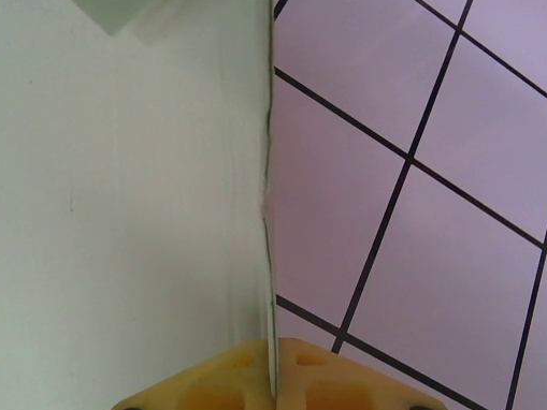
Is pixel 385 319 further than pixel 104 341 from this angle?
Yes

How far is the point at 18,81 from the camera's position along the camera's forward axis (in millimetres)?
145

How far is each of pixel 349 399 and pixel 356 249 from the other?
0.14 meters

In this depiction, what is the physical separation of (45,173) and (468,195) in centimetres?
20.8

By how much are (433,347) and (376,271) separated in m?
0.05

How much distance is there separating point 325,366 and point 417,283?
0.494 ft

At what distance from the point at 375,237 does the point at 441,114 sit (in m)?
0.09

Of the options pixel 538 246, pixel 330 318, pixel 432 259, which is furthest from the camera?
pixel 538 246

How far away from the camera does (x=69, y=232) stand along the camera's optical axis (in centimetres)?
14.3

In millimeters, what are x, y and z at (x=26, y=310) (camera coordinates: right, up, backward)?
(-82, -35, -138)

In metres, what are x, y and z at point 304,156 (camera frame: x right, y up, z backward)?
(0.015, 0.024, -0.208)

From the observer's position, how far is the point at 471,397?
0.21m

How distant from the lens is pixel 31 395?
137mm

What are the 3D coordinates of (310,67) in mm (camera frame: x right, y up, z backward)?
(19, 72, -221)

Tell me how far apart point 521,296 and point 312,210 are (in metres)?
0.13

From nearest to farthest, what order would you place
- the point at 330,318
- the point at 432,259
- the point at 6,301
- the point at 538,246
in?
the point at 6,301
the point at 330,318
the point at 432,259
the point at 538,246

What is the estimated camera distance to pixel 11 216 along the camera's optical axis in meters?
0.14

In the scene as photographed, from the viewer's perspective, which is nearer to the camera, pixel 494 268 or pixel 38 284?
pixel 38 284

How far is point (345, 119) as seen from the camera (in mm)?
221

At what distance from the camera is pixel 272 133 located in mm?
204

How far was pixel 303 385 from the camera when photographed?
70mm

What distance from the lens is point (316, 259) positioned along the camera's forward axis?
0.20 m

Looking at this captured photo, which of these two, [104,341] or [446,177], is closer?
[104,341]
